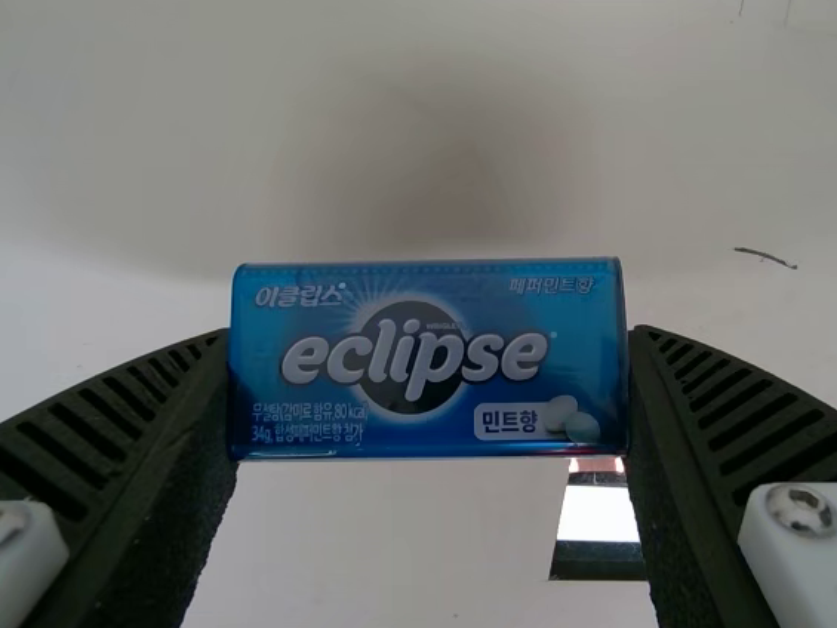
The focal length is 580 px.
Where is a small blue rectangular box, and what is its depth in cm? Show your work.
Location: (452, 357)
Edge pixels: (229, 362), (627, 356)
Size in the image = sqrt((627 - 229)^2 + (362 - 356)^2) = 398 px
Physical size: about 7.3 cm
Distance = focal length * physical size / size in the image = 580 * 7.3 / 398 = 10.6 cm
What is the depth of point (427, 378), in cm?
10.4
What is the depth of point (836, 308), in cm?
18.4
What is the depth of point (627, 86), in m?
0.16
